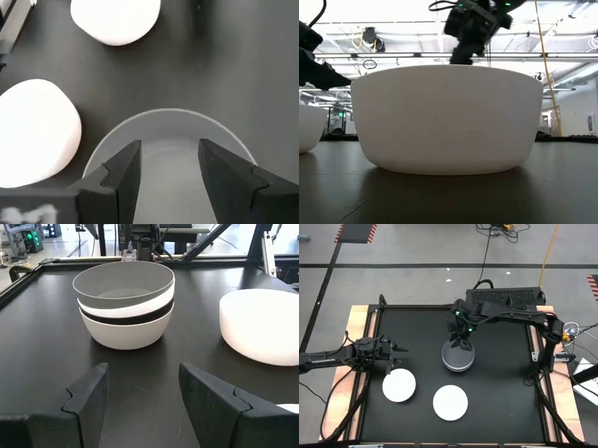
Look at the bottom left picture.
lateral correction for the grey bowl @ (124, 281) = left
estimated depth of the grey bowl @ (124, 281) (centimeters) = 39.6
Own-frame vertical fingertip shift toward the grey bowl @ (124, 281) = up
